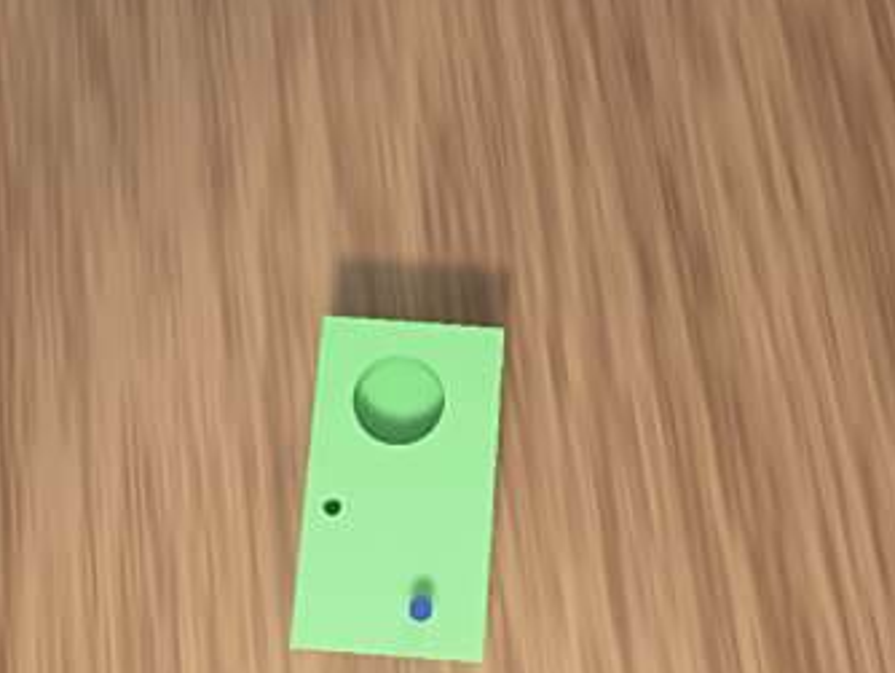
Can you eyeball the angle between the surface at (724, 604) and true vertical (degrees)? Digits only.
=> 90
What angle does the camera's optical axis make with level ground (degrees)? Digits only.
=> 77
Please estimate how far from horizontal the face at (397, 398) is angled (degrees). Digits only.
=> 0
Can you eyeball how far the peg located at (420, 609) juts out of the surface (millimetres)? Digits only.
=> 7
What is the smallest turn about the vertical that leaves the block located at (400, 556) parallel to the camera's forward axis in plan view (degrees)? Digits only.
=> 2
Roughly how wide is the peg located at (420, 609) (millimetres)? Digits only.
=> 6
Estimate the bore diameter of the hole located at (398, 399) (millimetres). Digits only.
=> 24
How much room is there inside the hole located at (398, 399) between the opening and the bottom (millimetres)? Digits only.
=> 11
